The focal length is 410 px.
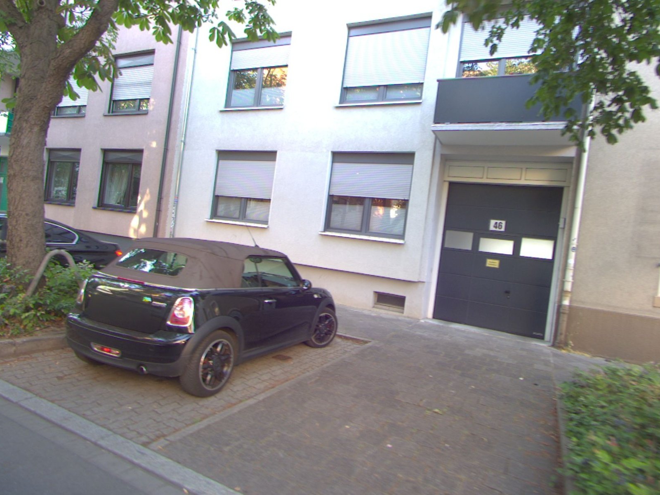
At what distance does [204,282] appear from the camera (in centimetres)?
397

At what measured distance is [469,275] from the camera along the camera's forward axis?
8.83m

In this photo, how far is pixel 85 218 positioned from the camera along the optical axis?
14329mm

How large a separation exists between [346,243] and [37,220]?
587cm

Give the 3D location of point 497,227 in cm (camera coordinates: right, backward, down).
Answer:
(362, -861, -41)

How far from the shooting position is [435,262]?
9.10m

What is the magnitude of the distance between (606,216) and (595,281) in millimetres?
1151

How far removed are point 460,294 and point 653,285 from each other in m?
3.47

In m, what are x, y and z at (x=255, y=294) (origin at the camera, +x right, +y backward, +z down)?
(-0.82, -4.56, 0.50)

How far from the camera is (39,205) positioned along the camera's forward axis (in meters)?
5.19

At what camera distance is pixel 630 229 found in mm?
6926

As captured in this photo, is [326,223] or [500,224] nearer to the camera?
[500,224]

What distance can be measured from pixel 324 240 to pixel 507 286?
424 cm

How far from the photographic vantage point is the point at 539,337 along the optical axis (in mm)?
8053

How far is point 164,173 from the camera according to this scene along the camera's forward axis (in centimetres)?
1255

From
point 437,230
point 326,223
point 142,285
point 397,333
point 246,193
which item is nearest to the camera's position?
point 142,285

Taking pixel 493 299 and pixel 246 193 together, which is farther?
pixel 246 193

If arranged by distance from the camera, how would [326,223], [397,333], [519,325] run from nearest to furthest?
[397,333]
[519,325]
[326,223]

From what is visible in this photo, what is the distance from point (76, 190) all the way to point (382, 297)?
592 inches

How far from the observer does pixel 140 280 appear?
157 inches

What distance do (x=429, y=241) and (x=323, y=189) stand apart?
9.42 ft

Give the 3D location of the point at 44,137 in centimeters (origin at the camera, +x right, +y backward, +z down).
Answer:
(-344, -518, -128)

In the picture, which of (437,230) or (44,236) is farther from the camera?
(437,230)
